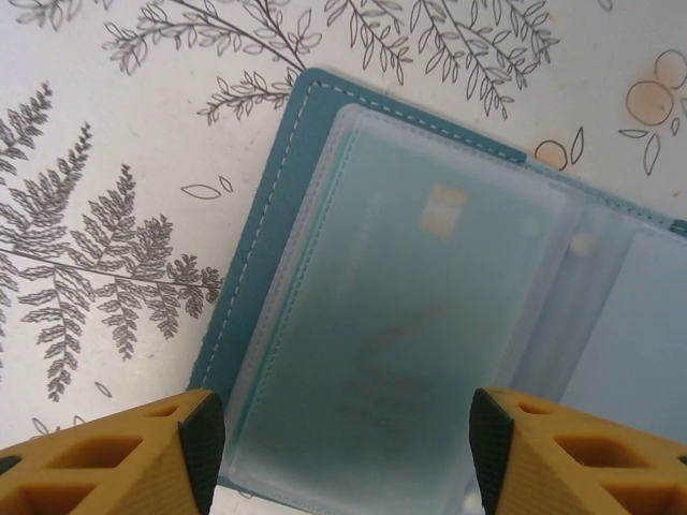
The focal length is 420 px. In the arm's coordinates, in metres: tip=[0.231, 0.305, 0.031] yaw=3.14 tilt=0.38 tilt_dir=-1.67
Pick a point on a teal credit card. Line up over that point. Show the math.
Teal credit card: at (429, 354)
Spot straight below the gripper: (345, 391)
Error right in the picture ≈ 0.021 m
Error up in the picture ≈ 0.009 m
Picture right, in the arm's axes = (cos(yaw), sin(yaw)) = (cos(3.14), sin(3.14)) = (-1.000, 0.002)
Picture up, in the arm's axes = (-sin(yaw), cos(yaw)) = (-0.002, -1.000)
Move = error right · picture right + error up · picture up = 0.021 · (-1.000, 0.002) + 0.009 · (-0.002, -1.000) = (-0.021, -0.009) m
New position = tip + move = (0.231, 0.305) + (-0.021, -0.009) = (0.210, 0.296) m
Length of the move = √((-0.021)² + (-0.009)²) = 0.023 m
Lined up before the move (within 0.02 m)? 0.023 ≥ 0.02, so no
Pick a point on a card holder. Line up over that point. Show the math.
Card holder: at (250, 267)
Spot straight below the gripper: (345, 391)
Error right in the picture ≈ -0.022 m
Error up in the picture ≈ 0.031 m
Picture right, in the arm's axes = (cos(yaw), sin(yaw)) = (cos(3.14), sin(3.14)) = (-1.000, 0.002)
Picture up, in the arm's axes = (-sin(yaw), cos(yaw)) = (-0.002, -1.000)
Move = error right · picture right + error up · picture up = -0.022 · (-1.000, 0.002) + 0.031 · (-0.002, -1.000) = (0.022, -0.031) m
New position = tip + move = (0.231, 0.305) + (0.022, -0.031) = (0.253, 0.274) m
Length of the move = √(0.022² + (-0.031)²) = 0.038 m
Lined up before the move (within 0.02 m)? 0.038 ≥ 0.02, so no
